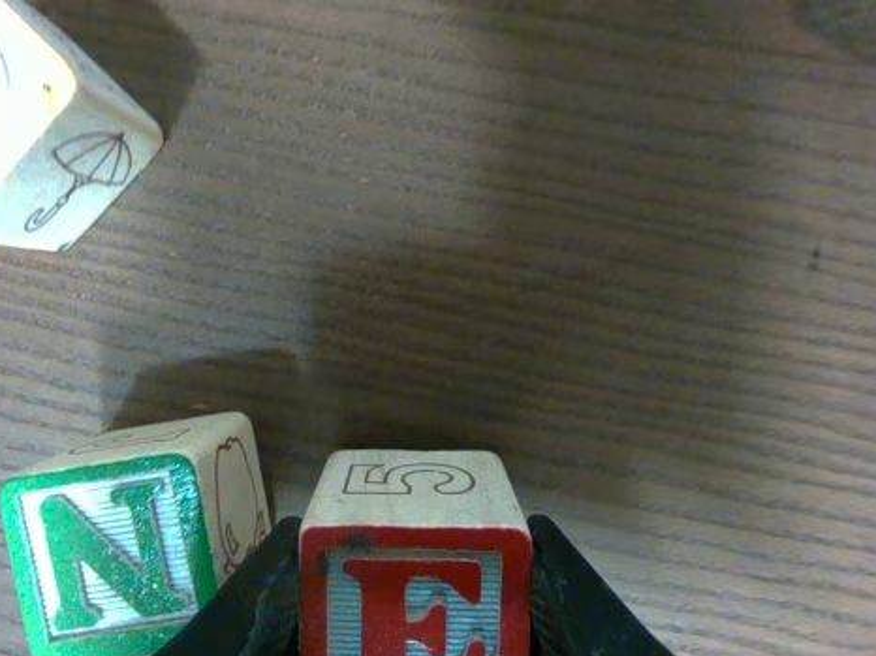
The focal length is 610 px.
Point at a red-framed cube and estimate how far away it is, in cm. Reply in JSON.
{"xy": [412, 542], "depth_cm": 7.5}
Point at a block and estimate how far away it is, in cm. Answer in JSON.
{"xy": [138, 514], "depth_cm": 8.5}
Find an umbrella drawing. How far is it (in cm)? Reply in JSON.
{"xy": [91, 156], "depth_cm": 9.5}
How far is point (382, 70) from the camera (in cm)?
11.0
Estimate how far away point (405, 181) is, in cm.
11.1
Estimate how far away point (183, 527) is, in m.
0.085
